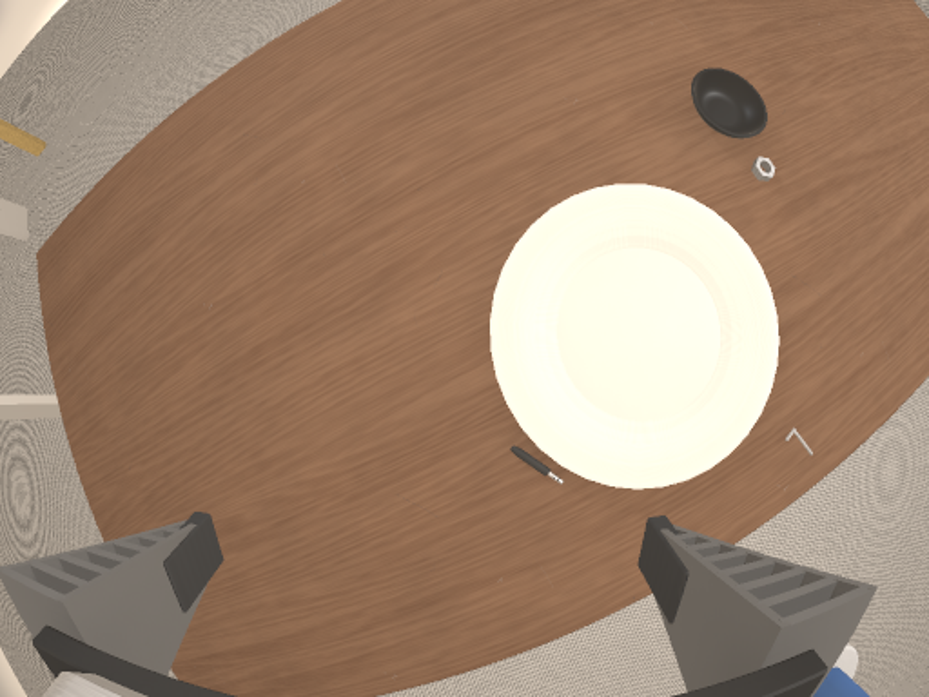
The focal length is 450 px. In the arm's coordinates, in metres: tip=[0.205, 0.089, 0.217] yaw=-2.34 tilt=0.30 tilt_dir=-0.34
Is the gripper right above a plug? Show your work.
Plug: at (534, 463)
Spot straight below the gripper: (488, 436)
Gap right in the picture ≈ 0.034 m
Gap up in the picture ≈ -0.020 m
Picture right, in the arm's axes = (cos(yaw), sin(yaw)) = (cos(-2.34), sin(-2.34)) = (-0.696, -0.718)
Picture up, in the arm's axes = (-sin(yaw), cos(yaw)) = (0.718, -0.696)
Move = gap right × picture right + gap up × picture up = 0.034 × (-0.696, -0.718) + (-0.020) × (0.718, -0.696) = (-0.038, -0.010) m
Target = tip + move = (0.205, 0.089) + (-0.038, -0.010) = (0.167, 0.079) m
Length of the move = √((-0.038)² + (-0.010)²) = 0.039 m
Lined up (within 0.02 m)? 0.039 ≥ 0.02, so no
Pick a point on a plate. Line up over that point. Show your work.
Plate: at (634, 336)
Spot straight below the gripper: (488, 436)
Gap right in the picture ≈ 0.112 m
Gap up in the picture ≈ 0.074 m
Picture right, in the arm's axes = (cos(yaw), sin(yaw)) = (cos(-2.34), sin(-2.34)) = (-0.696, -0.718)
Picture up, in the arm's axes = (-sin(yaw), cos(yaw)) = (0.718, -0.696)
Move = gap right × picture right + gap up × picture up = 0.112 × (-0.696, -0.718) + 0.074 × (0.718, -0.696) = (-0.025, -0.132) m
Target = tip + move = (0.205, 0.089) + (-0.025, -0.132) = (0.180, -0.043) m
Length of the move = √((-0.025)² + (-0.132)²) = 0.134 m
Lined up before moving (within 0.02 m)? 0.134 ≥ 0.02, so no
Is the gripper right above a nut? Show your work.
Nut: at (759, 171)
Spot straight below the gripper: (488, 436)
Gap right in the picture ≈ 0.246 m
Gap up in the picture ≈ 0.219 m
Picture right, in the arm's axes = (cos(yaw), sin(yaw)) = (cos(-2.34), sin(-2.34)) = (-0.696, -0.718)
Picture up, in the arm's axes = (-sin(yaw), cos(yaw)) = (0.718, -0.696)
Move = gap right × picture right + gap up × picture up = 0.246 × (-0.696, -0.718) + 0.219 × (0.718, -0.696) = (-0.014, -0.329) m
Target = tip + move = (0.205, 0.089) + (-0.014, -0.329) = (0.191, -0.240) m
Length of the move = √((-0.014)² + (-0.329)²) = 0.329 m
Lined up (within 0.02 m)? 0.329 ≥ 0.02, so no
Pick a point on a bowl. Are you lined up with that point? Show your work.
Bowl: at (728, 102)
Spot straight below the gripper: (488, 436)
Gap right in the picture ≈ 0.235 m
Gap up in the picture ≈ 0.295 m
Picture right, in the arm's axes = (cos(yaw), sin(yaw)) = (cos(-2.34), sin(-2.34)) = (-0.696, -0.718)
Picture up, in the arm's axes = (-sin(yaw), cos(yaw)) = (0.718, -0.696)
Move = gap right × picture right + gap up × picture up = 0.235 × (-0.696, -0.718) + 0.295 × (0.718, -0.696) = (0.048, -0.374) m
Target = tip + move = (0.205, 0.089) + (0.048, -0.374) = (0.253, -0.285) m
Length of the move = √(0.048² + (-0.374)²) = 0.377 m
Lined up (within 0.02 m)? 0.377 ≥ 0.02, so no
